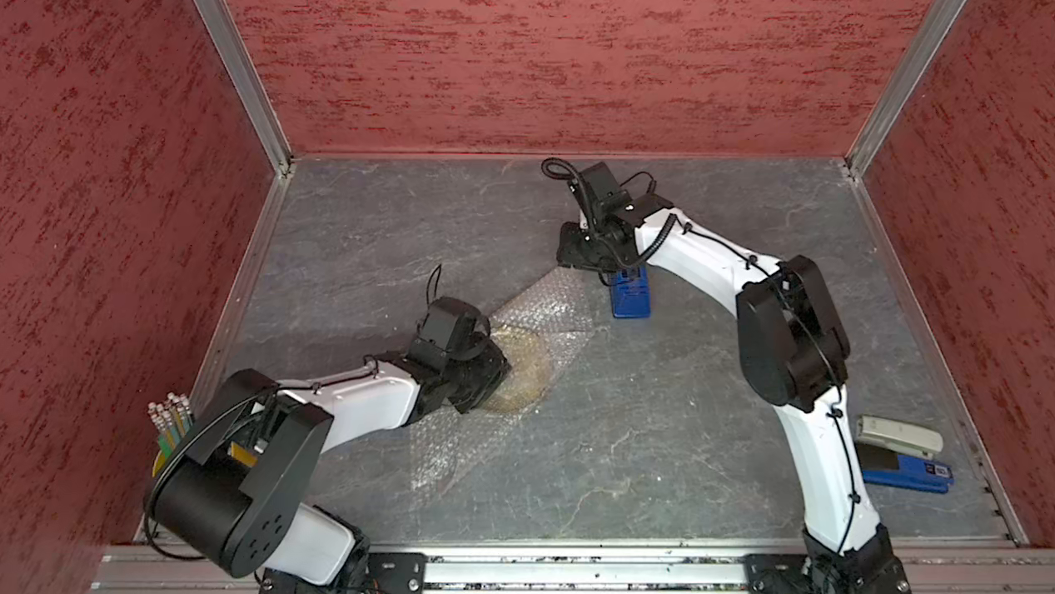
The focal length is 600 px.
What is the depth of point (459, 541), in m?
0.802
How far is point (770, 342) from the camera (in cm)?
57.1
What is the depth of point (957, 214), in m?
0.988
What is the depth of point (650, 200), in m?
0.772
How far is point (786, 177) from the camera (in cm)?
120.9
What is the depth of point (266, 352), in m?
0.968
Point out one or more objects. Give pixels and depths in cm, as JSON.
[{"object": "bundle of pencils", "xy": [172, 416], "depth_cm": 71.6}, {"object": "white stapler", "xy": [915, 440], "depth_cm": 84.3}, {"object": "blue stapler", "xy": [913, 473], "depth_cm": 81.9}]
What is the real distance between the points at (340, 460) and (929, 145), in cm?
109.2
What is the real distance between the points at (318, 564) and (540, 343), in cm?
43.1
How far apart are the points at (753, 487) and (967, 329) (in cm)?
44.3
